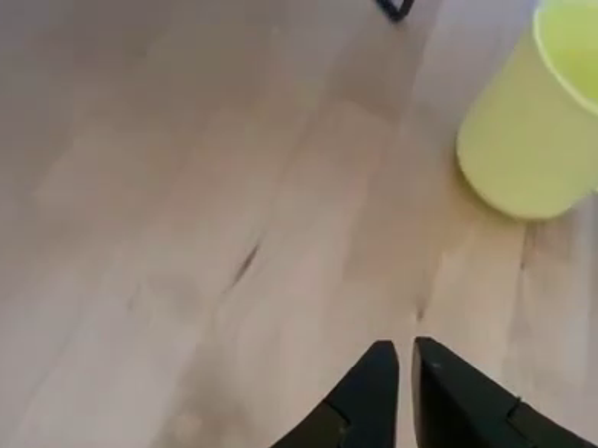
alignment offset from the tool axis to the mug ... 3.5 inches to the right; 2.1 inches up
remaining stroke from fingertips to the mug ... 5.4 inches
